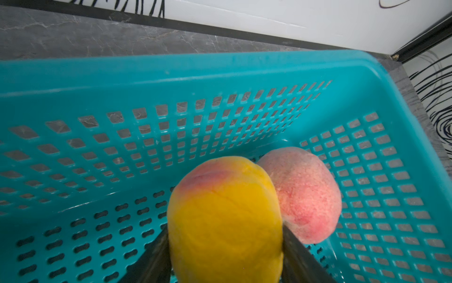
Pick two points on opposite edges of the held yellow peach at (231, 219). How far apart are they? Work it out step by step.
Physical size: about 5.9 cm
Edge pixels: (167, 219), (282, 219)
Size in pixels = 282 - 167 = 115 px
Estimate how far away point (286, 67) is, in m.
0.10
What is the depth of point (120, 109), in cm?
7.2
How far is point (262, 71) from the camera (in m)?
0.09
